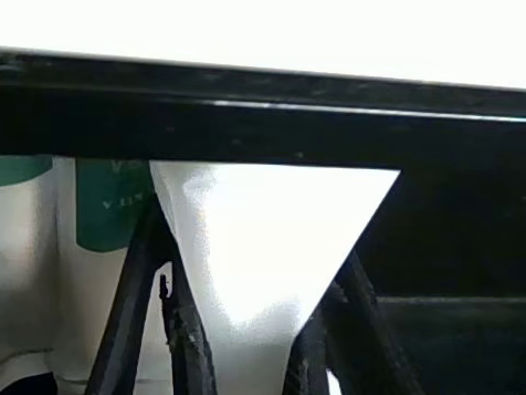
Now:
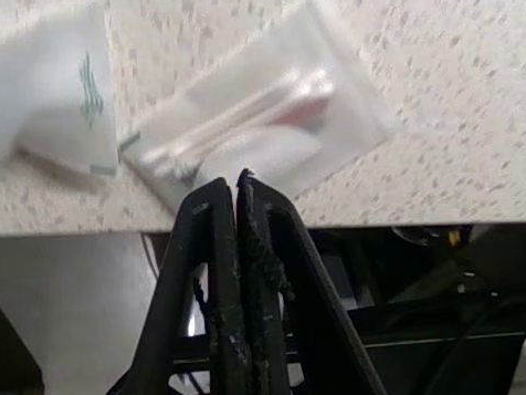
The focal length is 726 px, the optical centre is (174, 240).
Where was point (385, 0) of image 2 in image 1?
out of view
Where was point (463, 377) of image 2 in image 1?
out of view
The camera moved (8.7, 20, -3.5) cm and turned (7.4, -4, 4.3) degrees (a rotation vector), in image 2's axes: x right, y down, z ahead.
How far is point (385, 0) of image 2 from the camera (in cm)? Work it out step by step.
Same point in image 1: out of view, so can't triangulate
Depth by eye ≈ 27.5 cm
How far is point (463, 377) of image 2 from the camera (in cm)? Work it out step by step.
Same point in image 1: out of view, so can't triangulate
Depth by eye ≈ 41.1 cm
